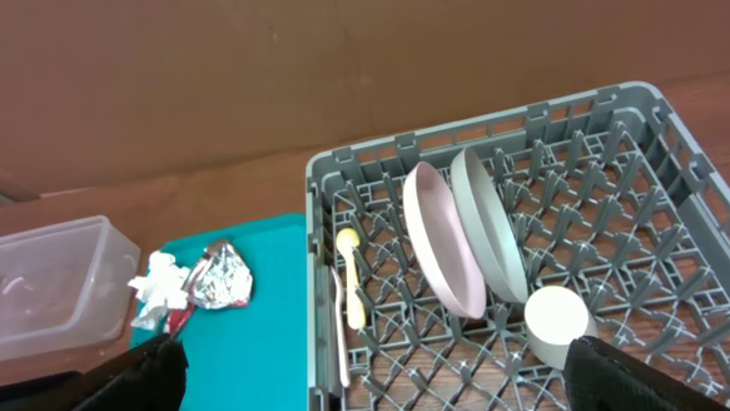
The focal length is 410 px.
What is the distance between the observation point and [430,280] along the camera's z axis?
38.4cm

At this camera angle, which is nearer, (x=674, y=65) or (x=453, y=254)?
(x=453, y=254)

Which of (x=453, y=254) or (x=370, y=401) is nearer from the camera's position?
(x=453, y=254)

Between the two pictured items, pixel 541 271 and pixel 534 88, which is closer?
pixel 541 271

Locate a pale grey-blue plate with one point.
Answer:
[493, 228]

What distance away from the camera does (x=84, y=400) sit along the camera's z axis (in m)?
0.07

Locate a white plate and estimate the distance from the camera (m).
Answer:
[440, 246], 0.419 m

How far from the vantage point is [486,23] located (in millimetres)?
563

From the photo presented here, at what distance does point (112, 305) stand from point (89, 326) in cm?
5.5

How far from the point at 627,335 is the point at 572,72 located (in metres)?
0.40

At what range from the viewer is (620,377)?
7.4 centimetres

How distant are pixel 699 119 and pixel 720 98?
5.5 cm

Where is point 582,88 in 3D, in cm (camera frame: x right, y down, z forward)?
(35.6, -19.1, 65.2)

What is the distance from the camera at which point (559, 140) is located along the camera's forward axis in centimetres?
59.9

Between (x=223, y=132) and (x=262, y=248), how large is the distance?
0.23 metres

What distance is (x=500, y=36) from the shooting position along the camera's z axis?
0.58 meters

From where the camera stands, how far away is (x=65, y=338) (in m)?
0.60

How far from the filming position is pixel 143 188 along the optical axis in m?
0.83

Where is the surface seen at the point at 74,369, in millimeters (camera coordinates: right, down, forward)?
(-452, 255, 636)

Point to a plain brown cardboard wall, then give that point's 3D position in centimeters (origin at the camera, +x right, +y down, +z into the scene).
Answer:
(291,70), at (-11.3, -20.6, 62.6)

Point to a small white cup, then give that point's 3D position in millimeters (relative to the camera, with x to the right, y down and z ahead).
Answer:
(556, 322), at (182, 111, 379)
